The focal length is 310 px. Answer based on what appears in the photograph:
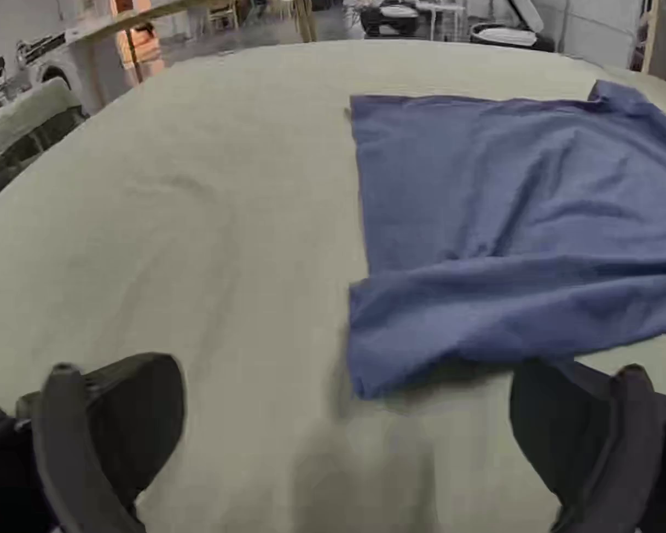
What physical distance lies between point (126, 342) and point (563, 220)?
0.360 metres

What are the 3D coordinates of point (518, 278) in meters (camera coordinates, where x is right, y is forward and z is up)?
(0.123, 0.185, -0.013)

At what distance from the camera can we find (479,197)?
9.78 inches

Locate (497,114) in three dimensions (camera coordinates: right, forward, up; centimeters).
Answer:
(22.6, 34.8, 20.0)

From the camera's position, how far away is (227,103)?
18.95 inches

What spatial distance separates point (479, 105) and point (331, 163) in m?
0.251

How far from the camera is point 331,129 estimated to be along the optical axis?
359 millimetres

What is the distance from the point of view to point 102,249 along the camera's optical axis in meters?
0.258

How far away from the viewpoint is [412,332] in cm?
17.6

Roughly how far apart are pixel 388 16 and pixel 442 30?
636 mm

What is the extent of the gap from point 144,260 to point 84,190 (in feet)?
0.766

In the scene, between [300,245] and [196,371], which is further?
[300,245]

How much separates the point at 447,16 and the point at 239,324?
3.565 m

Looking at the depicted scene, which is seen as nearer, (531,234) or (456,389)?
(456,389)

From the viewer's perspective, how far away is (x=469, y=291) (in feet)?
0.613

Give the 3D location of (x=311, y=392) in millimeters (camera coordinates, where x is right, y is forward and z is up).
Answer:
(-12, 168, -71)

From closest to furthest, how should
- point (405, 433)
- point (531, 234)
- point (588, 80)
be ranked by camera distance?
point (405, 433) → point (531, 234) → point (588, 80)

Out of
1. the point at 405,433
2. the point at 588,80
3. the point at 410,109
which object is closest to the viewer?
the point at 405,433

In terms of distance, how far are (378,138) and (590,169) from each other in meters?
0.250

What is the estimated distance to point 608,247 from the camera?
0.630 feet

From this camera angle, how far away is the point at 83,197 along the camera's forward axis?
33.0 centimetres

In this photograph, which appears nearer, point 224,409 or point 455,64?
point 224,409

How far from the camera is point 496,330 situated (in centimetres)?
16.3
